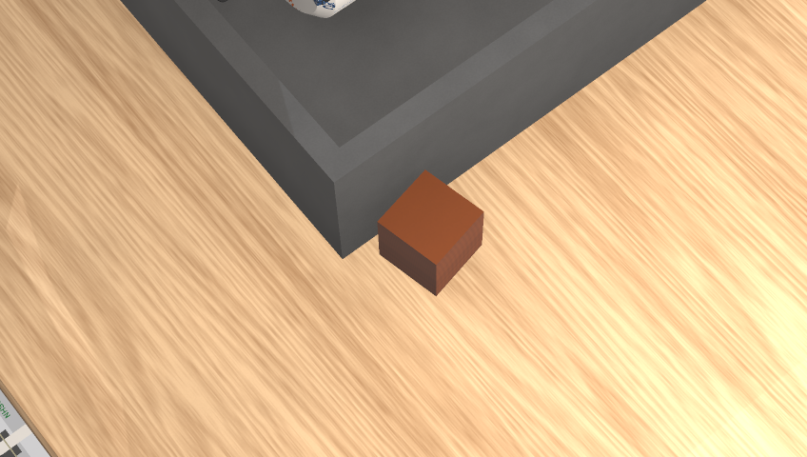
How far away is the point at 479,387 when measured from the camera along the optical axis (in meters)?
0.725

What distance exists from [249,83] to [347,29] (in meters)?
0.110

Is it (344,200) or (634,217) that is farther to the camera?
(634,217)

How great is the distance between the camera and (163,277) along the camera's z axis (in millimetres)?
751

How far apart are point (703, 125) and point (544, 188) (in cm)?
8.4

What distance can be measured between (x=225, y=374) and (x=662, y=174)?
8.82 inches

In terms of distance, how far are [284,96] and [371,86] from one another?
9.4cm

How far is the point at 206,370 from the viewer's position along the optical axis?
0.731 metres

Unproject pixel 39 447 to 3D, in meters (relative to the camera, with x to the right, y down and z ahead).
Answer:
(-0.379, 0.227, 1.709)

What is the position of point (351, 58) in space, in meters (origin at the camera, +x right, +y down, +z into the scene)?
(-0.025, -0.083, 0.799)

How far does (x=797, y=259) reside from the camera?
751mm

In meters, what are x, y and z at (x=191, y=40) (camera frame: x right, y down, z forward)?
(-0.096, -0.085, 0.746)

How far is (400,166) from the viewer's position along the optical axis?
71.9 centimetres

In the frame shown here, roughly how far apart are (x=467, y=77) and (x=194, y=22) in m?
0.123

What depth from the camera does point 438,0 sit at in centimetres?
81.3

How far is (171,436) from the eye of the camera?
2.353 ft

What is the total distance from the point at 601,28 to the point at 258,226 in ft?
0.599

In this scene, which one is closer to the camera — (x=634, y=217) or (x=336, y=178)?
(x=336, y=178)

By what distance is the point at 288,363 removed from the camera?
732 mm

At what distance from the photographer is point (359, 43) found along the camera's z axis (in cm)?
80.3
